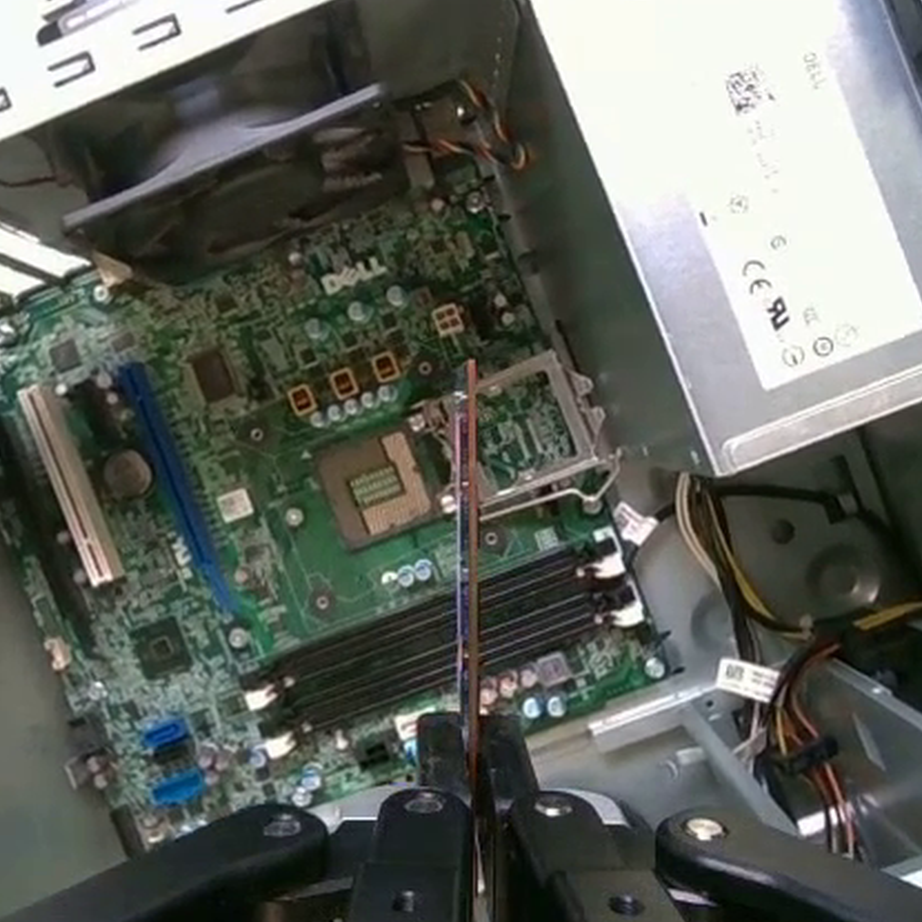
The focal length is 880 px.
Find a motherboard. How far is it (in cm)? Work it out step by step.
Location: (212, 456)
Edge pixels: (29, 599), (595, 412)
Apparent size = √((595 - 29)² + (599 - 412)²) = 596 px
True size ≈ 24.9 cm
Distance = focal length × true size / apparent size = 880 × 24.9 / 596 = 36.8 cm
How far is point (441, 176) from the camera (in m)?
0.353
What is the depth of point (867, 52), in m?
0.208
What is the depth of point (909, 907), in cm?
8.8
